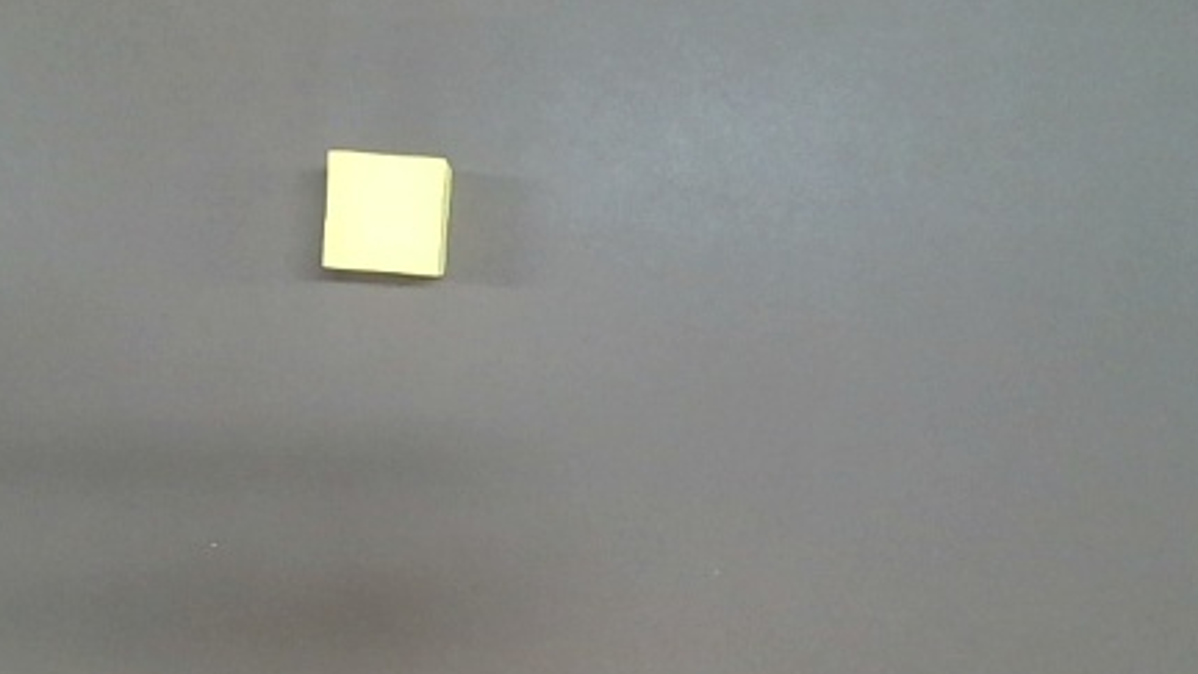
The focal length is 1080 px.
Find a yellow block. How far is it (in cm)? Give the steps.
Position in the image: (386, 206)
Edge pixels: (327, 209), (446, 217)
Size in the image = √((446 - 327)² + (217 - 209)²) = 119 px
Real size ≈ 6.2 cm
Depth = focal length × real size / size in the image = 1080 × 6.2 / 119 = 56.3 cm
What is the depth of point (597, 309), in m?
0.626
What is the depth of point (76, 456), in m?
0.647
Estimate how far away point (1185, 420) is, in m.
0.632
